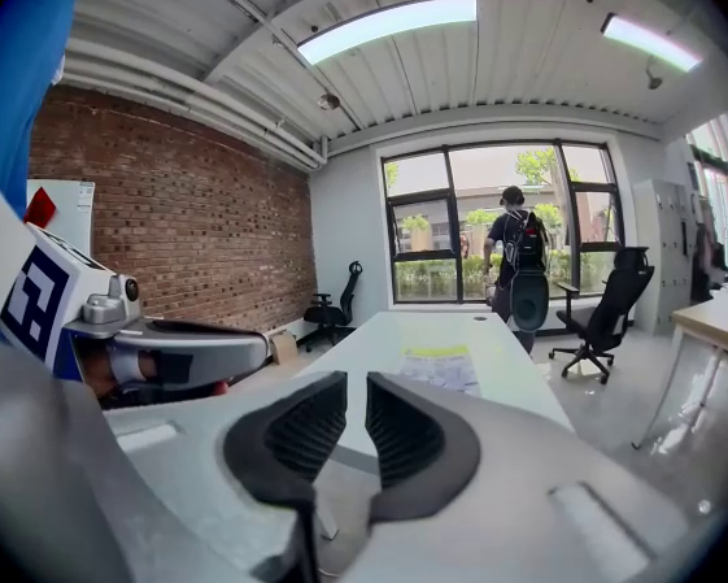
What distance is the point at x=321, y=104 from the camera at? Roughly 4.2 ft from the viewpoint.
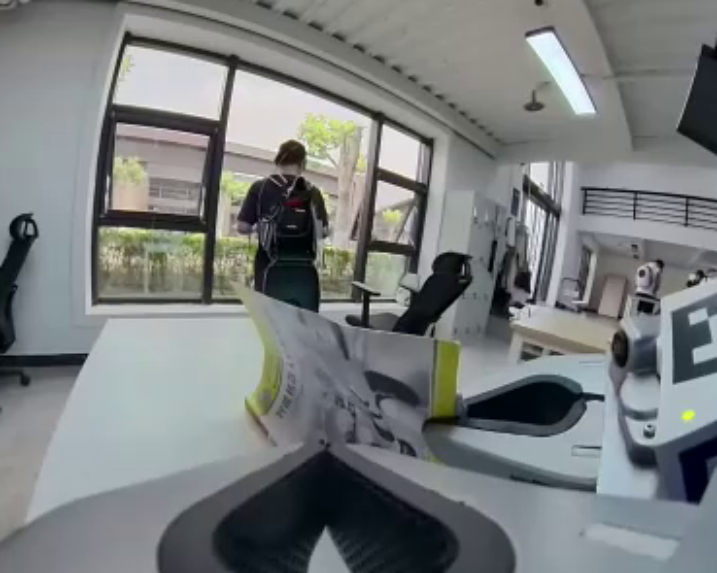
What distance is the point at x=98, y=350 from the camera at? Roughly 1.3 ft from the viewpoint.
